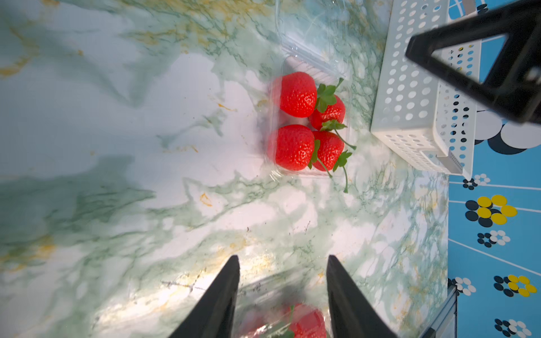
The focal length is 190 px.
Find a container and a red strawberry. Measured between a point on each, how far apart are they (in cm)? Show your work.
Container: at (310, 24), depth ~ 21.4 cm
Red strawberry: at (299, 92), depth ~ 17.4 cm
Offset across the image ~ 8.7 cm
Depth offset = 21.4 - 17.4 = 4.0 cm
Straight-line distance = sqrt(offset across the image**2 + depth offset**2) = sqrt(8.7**2 + 4.0**2) = 9.6 cm
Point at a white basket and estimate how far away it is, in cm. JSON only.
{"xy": [423, 120], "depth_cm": 23.1}
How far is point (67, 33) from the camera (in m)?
0.106
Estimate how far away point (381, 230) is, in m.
0.317
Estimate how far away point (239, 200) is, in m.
0.167
